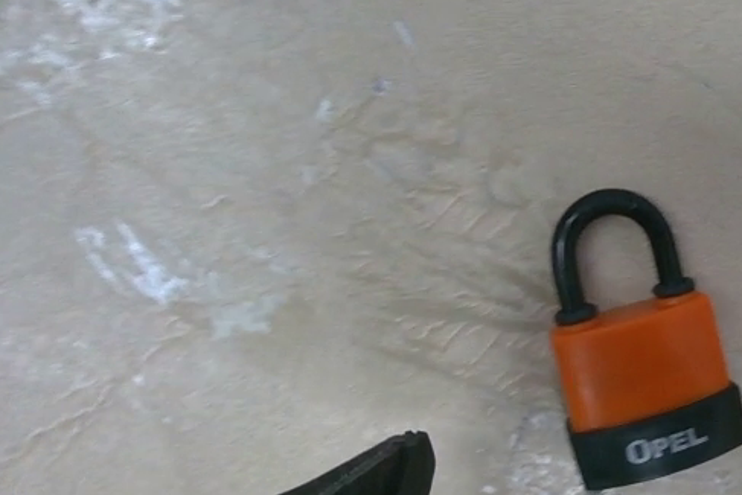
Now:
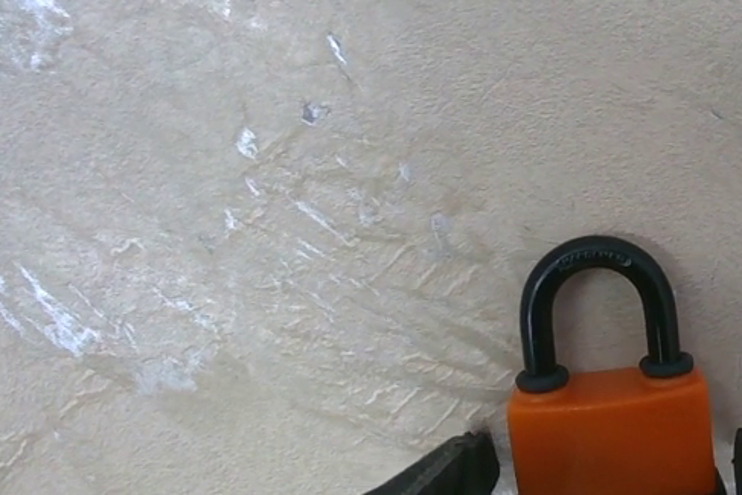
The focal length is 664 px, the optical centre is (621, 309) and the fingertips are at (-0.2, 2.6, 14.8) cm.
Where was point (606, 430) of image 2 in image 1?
[632, 337]
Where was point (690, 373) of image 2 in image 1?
[693, 291]
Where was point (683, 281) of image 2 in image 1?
[682, 221]
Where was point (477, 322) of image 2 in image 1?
[515, 261]
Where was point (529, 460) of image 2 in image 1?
[569, 378]
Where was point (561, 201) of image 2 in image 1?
[585, 156]
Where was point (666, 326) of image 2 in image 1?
[670, 257]
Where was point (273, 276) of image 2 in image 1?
[343, 225]
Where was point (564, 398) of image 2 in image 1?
[593, 323]
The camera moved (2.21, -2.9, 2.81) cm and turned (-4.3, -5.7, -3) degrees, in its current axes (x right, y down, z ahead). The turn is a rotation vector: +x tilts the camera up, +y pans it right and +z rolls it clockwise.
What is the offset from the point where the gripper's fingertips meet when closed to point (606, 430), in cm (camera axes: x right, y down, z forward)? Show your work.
Same point in image 1: (632, 337)
Lens distortion: small
Without the rotation = (632, 337) rotated by (4.3, 5.7, 3) degrees = (698, 289)
Shift in y = 289 − 430 = -141 px
Pixels from centre = 289 − 309 = -20 px
Depth = (focal length × move down − pixels from centre × move ahead) / shift = (664 × (-2.9) − (-20) × 2.81) / (-141) = (-1925.6 − (-56.2)) / (-141) = -1869.4 / (-141) = 13.3 cm
Right of the camera = (x − centre x) × depth / focal length = (606 − 621) × 13.3 / 664 = -0.3 cm
Down from the camera = (y − centre y) × depth / focal length = (430 − 309) × 13.3 / 664 = 2.4 cm
Offset = (right, down, depth) − fingertips = (-0.3, 2.4, 13.3) − (-0.2, 2.6, 14.8) = (-0.1, -0.2, -1.5) cm
Is that point where the fingertips would close? maybe
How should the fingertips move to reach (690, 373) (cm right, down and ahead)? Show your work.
Same point in image 1: (693, 291)
Lens distortion: small
Without the rotation = (693, 291) rotated by (4.3, 5.7, 3) degrees = (763, 246)
Shift in y = 246 − 373 = -127 px
Pixels from centre = 246 − 309 = -63 px
Depth = (focal length × move down − pixels from centre × move ahead) / shift = (664 × (-2.9) − (-63) × 2.81) / (-127) = (-1925.6 − (-177.03)) / (-127) = -1748.57 / (-127) = 13.8 cm
Right of the camera = (x − centre x) × depth / focal length = (690 − 621) × 13.8 / 664 = 1.4 cm
Down from the camera = (y − centre y) × depth / focal length = (373 − 309) × 13.8 / 664 = 1.3 cm
Offset = (right, down, depth) − fingertips = (1.4, 1.3, 13.8) − (-0.2, 2.6, 14.8) = (1.6, -1.3, -1.0) cm
Is that point where the fingertips would close? maybe
